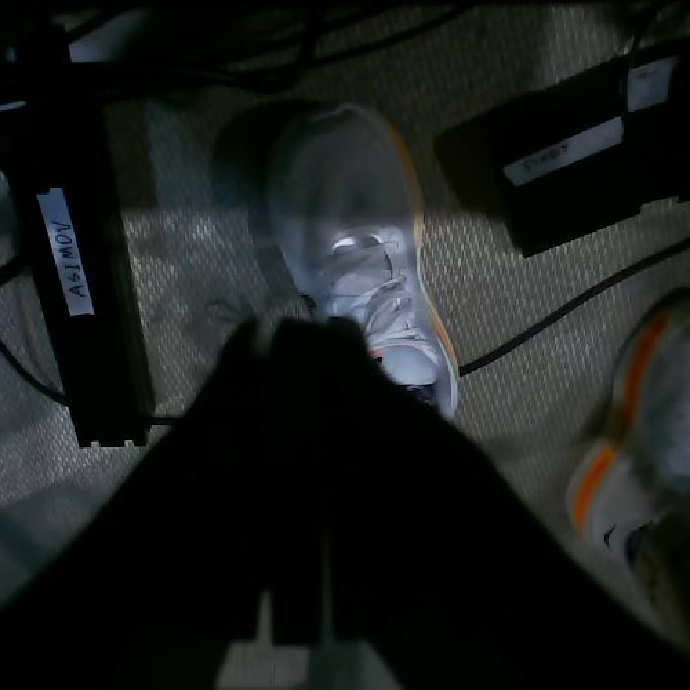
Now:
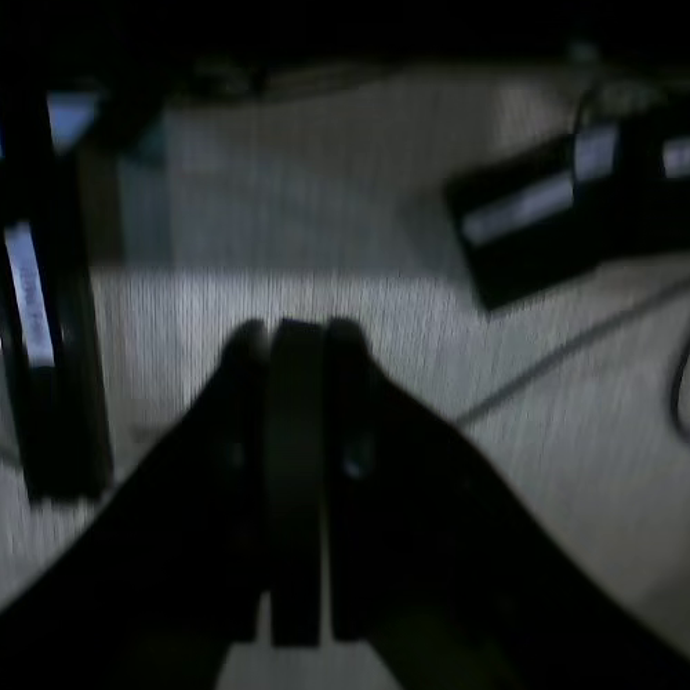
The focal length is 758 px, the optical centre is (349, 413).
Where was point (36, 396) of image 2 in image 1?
[76, 341]
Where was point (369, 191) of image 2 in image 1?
[407, 125]
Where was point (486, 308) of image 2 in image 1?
[523, 250]
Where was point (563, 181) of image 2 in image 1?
[614, 116]
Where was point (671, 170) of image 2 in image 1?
out of view
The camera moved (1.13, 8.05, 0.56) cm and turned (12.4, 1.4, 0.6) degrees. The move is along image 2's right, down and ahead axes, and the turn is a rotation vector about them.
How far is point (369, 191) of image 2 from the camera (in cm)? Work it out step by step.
Same point in image 1: (407, 125)
Lens distortion: small
Without the rotation = (407, 125) rotated by (-12.4, -1.4, -0.6) degrees = (384, 301)
Shift in y = 301 − 191 = 110 px
Pixels from centre = 301 − 413 = -112 px
Depth = (focal length × move down − pixels from centre × move ahead) ÷ shift = (758 × 8.05 − (-112) × 0.56) ÷ 110 = (6101.9 − (-62.72)) ÷ 110 = 6164.62 ÷ 110 = 56.0 cm
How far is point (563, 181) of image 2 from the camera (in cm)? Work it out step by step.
Same point in image 1: (614, 116)
Lens distortion: small
Without the rotation = (614, 116) rotated by (-12.4, -1.4, -0.6) degrees = (577, 292)
Shift in y = 292 − 181 = 111 px
Pixels from centre = 292 − 413 = -121 px
Depth = (focal length × move down − pixels from centre × move ahead) ÷ shift = (758 × 8.05 − (-121) × 0.56) ÷ 111 = (6101.9 − (-67.76)) ÷ 111 = 6169.66 ÷ 111 = 55.6 cm
